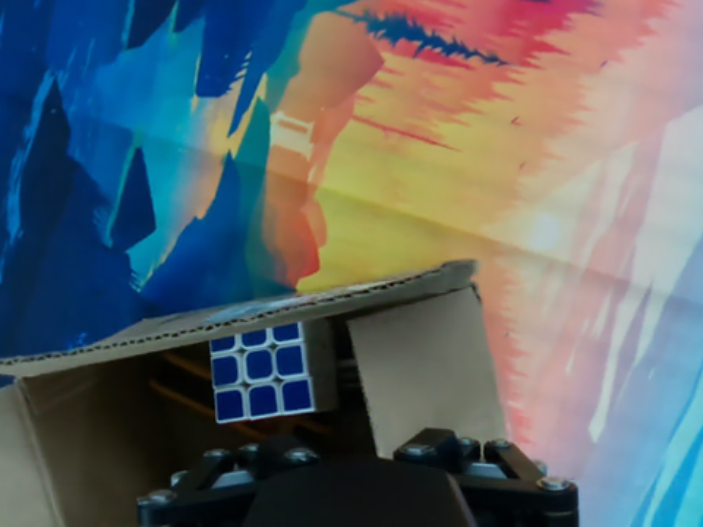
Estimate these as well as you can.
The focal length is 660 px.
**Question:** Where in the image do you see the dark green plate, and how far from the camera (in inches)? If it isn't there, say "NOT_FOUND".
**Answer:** NOT_FOUND

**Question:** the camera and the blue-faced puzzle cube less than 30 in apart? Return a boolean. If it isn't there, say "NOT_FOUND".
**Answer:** true

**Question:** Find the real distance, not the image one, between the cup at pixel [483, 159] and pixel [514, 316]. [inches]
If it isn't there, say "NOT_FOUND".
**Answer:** NOT_FOUND

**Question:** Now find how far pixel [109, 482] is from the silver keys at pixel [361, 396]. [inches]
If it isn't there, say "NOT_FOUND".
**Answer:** NOT_FOUND

